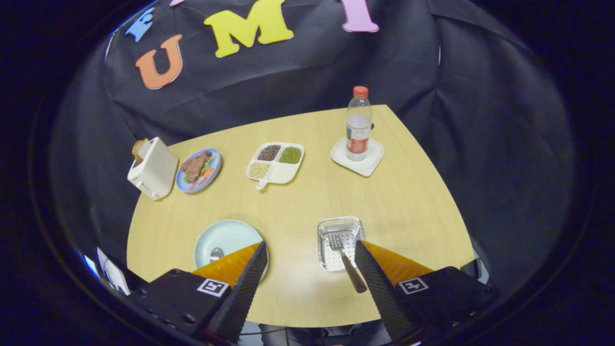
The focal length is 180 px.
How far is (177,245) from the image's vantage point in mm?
372

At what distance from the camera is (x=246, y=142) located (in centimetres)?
64.0

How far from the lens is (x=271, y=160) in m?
0.52

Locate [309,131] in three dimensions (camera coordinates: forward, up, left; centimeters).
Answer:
(62.1, 17.2, -0.8)

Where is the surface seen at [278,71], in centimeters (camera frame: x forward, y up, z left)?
(63.7, 50.1, 13.3)

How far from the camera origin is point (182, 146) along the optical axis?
723mm

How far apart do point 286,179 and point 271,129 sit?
31.0 centimetres

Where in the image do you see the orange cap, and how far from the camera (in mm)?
(360, 92), 337 mm

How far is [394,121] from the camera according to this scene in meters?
0.59

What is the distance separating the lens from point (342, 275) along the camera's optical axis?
286mm

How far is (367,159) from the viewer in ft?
1.55

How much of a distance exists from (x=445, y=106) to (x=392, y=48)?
0.42m

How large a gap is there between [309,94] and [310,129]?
0.26 m

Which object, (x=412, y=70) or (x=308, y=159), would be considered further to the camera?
(x=412, y=70)

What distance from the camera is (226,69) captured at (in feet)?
1.91

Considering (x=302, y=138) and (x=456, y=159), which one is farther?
(x=456, y=159)

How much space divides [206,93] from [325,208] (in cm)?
78.8
